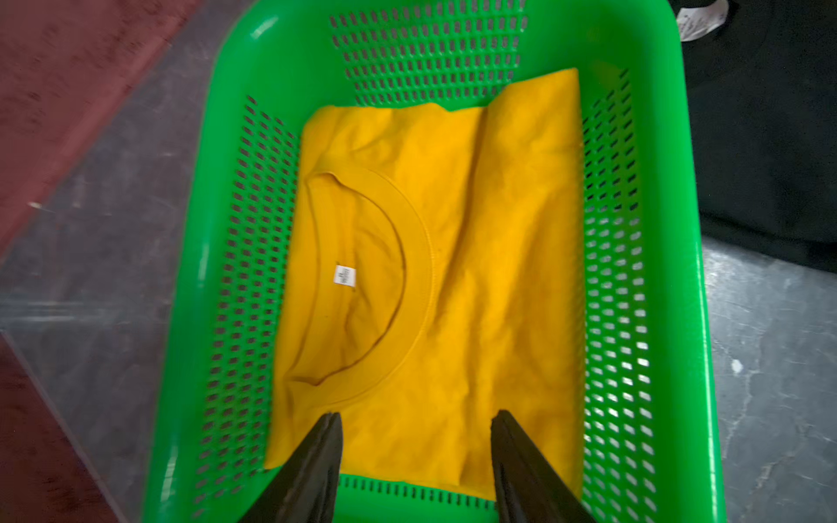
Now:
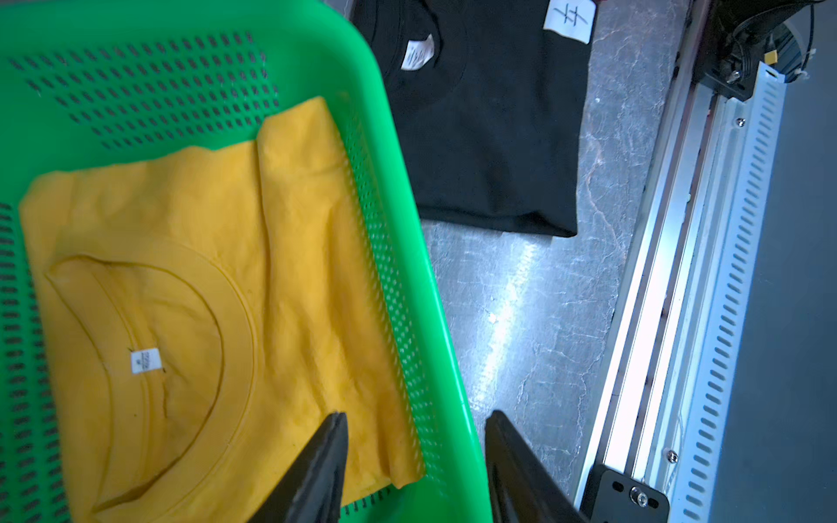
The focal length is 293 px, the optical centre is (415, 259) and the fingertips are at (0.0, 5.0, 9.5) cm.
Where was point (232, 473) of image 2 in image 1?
[379, 403]
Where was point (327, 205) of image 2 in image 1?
[548, 186]
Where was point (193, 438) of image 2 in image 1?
[361, 356]
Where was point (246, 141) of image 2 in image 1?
[476, 107]
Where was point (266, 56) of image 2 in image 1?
[527, 21]
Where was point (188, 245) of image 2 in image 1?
[402, 190]
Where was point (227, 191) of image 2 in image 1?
[448, 150]
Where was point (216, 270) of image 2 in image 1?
[418, 221]
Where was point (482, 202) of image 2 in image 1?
[764, 214]
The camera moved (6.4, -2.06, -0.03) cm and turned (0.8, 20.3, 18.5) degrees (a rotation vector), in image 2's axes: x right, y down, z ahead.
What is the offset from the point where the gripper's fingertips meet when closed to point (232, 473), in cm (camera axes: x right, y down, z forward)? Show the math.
Same point in image 1: (379, 403)
Lens distortion: small
With the camera's turn undone = (379, 403) rotated by (-0.8, -20.3, -18.5) degrees = (321, 442)
Shift in x = 321 - 232 = 89 px
Pixels from centre = 321 - 415 = -94 px
Depth = (focal length · move right - pixels from centre · move ahead) / shift = (293 · 6.4 - (-94) · (-0.03)) / 89 = (1875.2 - 2.82) / 89 = 1872.38 / 89 = 21.0 cm
Right of the camera ≈ -13.1 cm
Down from the camera ≈ 14.4 cm
From the fingertips = (right, down, depth) - fingertips = (-13.1, 14.4, 21.0) - (0.0, 5.0, 9.5) = (-13.1, 9.4, 11.5) cm
Would the fingertips close on that exact spot? no
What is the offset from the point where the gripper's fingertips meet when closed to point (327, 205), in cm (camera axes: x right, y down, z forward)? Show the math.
Same point in image 1: (548, 186)
Lens distortion: small
With the camera's turn undone = (548, 186) rotated by (-0.8, -20.3, -18.5) degrees = (411, 176)
Shift in x = 411 - 327 = 84 px
Pixels from centre = 411 - 415 = -4 px
Depth = (focal length · move right - pixels from centre · move ahead) / shift = (293 · 6.4 - (-4) · (-0.03)) / 84 = (1875.2 - 0.12) / 84 = 1875.08 / 84 = 22.3 cm
Right of the camera ≈ -6.7 cm
Down from the camera ≈ -3.9 cm
From the fingertips = (right, down, depth) - fingertips = (-6.7, -3.9, 22.3) - (0.0, 5.0, 9.5) = (-6.7, -8.9, 12.8) cm
Would the fingertips close on that exact spot? no
